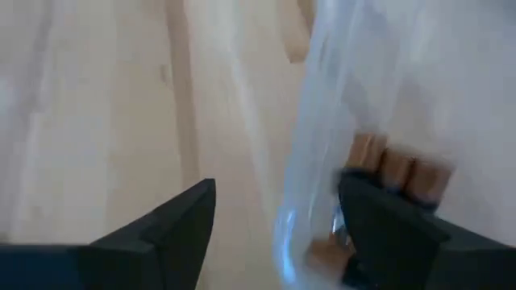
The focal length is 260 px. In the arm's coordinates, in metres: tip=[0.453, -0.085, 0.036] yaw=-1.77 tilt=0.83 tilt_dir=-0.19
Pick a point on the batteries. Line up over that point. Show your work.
Batteries: at (387, 174)
Spot straight below the gripper: (275, 213)
Offset right in the picture ≈ 0.049 m
Offset up in the picture ≈ 0.009 m
Picture right, in the arm's axes = (cos(yaw), sin(yaw)) = (cos(-1.77), sin(-1.77)) = (-0.198, -0.980)
Picture up, in the arm's axes = (-sin(yaw), cos(yaw)) = (0.980, -0.198)
Move = offset right × picture right + offset up × picture up = 0.049 × (-0.198, -0.980) + 0.009 × (0.980, -0.198) = (-0.001, -0.050) m
Target = tip + move = (0.453, -0.085) + (-0.001, -0.050) = (0.452, -0.135) m
Distance to move = √((-0.001)² + (-0.050)²) = 0.050 m
Lined up before moving (within 0.02 m)? 0.050 ≥ 0.02, so no
